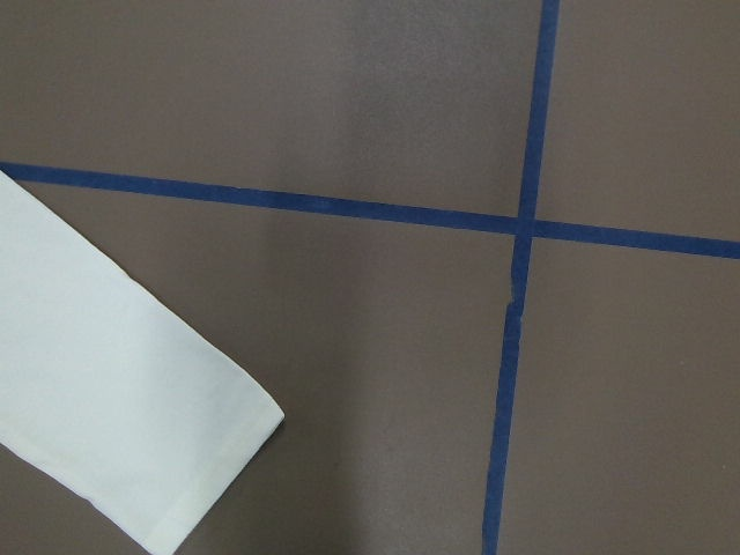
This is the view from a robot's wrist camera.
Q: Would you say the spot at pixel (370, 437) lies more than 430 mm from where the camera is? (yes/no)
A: No
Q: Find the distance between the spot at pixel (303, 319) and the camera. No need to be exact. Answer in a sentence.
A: I'd say 318 mm.
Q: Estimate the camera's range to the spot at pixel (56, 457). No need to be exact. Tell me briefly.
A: Looks like 320 mm.
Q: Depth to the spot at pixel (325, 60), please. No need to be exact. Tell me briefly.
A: 317 mm, roughly.
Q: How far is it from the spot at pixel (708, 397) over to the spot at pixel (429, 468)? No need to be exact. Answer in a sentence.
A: They're about 168 mm apart.
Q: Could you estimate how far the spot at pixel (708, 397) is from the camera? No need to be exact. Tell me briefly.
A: Looks like 310 mm.
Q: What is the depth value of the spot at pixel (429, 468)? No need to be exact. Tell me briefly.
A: Roughly 315 mm from the viewpoint.
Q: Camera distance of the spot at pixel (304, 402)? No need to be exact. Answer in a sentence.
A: I'd say 318 mm.
